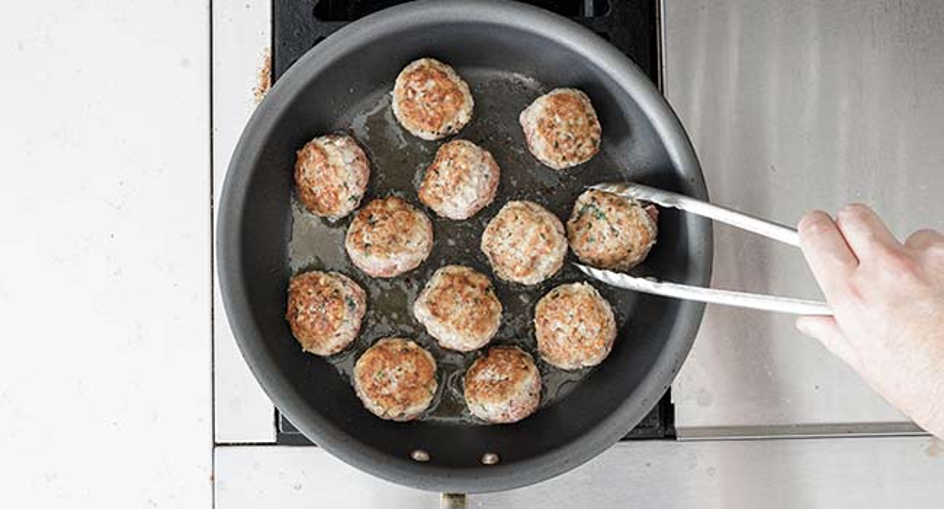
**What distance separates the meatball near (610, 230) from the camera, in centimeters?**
87.4cm.

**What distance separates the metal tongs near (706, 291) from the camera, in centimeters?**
78.3cm.

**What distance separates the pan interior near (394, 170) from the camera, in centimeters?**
91.3cm.

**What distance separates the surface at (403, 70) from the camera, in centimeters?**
90.2cm.

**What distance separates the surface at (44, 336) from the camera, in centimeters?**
95.2cm.

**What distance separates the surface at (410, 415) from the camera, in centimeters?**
88.8cm.

